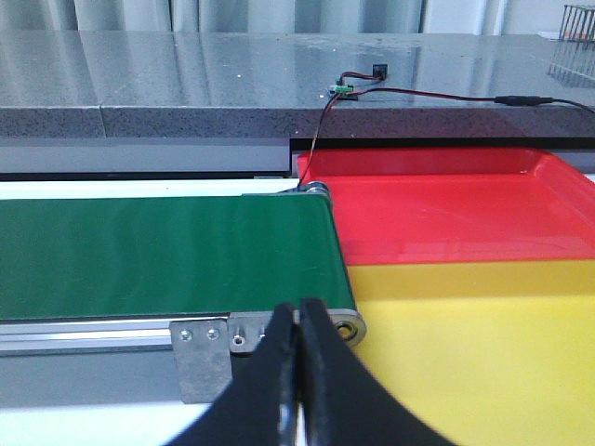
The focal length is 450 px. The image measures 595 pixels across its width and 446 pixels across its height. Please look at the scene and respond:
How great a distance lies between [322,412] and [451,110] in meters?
0.520

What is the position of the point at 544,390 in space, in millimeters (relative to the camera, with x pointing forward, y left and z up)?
(301, -160, -116)

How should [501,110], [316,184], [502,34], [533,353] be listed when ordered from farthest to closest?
[502,34], [501,110], [316,184], [533,353]

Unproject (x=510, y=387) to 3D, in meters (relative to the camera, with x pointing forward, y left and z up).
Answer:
(0.302, -0.138, -0.115)

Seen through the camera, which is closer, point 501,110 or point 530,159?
point 501,110

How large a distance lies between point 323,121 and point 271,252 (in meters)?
0.262

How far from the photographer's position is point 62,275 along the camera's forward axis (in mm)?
297

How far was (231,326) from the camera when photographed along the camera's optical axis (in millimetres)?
264

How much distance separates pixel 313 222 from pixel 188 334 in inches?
5.23

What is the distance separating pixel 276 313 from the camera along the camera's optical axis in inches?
4.14

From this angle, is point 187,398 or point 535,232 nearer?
point 187,398

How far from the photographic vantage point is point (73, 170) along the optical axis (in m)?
0.581

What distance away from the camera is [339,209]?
1.670 feet

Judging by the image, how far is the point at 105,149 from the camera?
56.3cm

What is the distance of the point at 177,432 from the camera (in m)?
0.277

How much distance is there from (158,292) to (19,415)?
0.117 metres

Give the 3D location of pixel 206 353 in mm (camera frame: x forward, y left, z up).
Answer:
(272, 56, -83)

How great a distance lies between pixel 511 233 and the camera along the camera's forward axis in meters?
0.471

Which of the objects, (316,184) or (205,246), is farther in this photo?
(316,184)

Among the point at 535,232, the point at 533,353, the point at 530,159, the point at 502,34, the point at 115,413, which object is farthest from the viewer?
the point at 502,34

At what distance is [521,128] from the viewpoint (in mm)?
552

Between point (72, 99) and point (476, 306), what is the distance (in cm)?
49.4

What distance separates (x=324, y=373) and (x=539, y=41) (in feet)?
3.604
